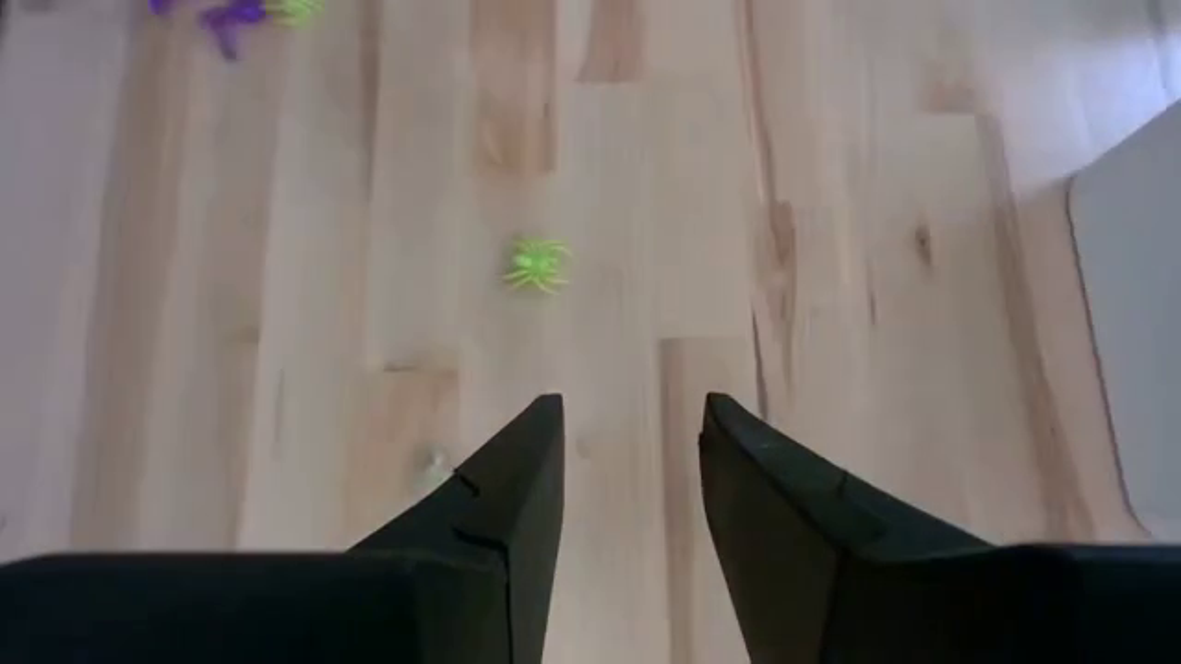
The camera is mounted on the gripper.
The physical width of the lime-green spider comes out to 0.027 m.
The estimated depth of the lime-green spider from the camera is 0.272 m.
